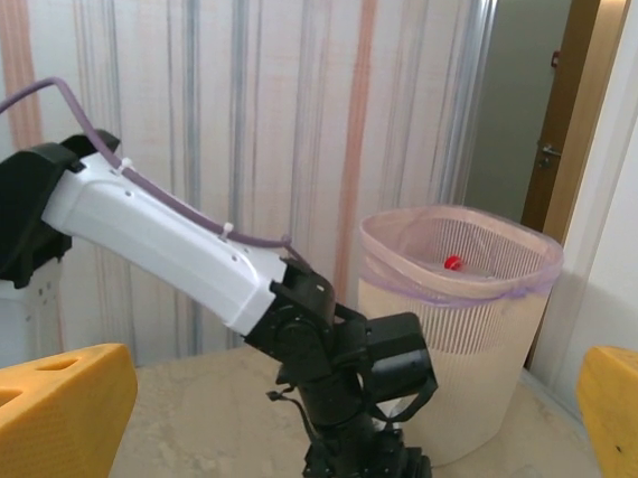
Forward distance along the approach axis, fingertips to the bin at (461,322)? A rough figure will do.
The axial distance from the jaws to the bin at (461,322) is 13 in.

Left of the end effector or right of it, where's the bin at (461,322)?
In the photo, the bin at (461,322) is found to the right of the gripper.

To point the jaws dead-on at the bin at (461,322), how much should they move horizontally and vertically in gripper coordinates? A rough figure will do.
The alignment correction needed for the bin at (461,322) in the gripper frame is 5 in to the right and 11 in down.

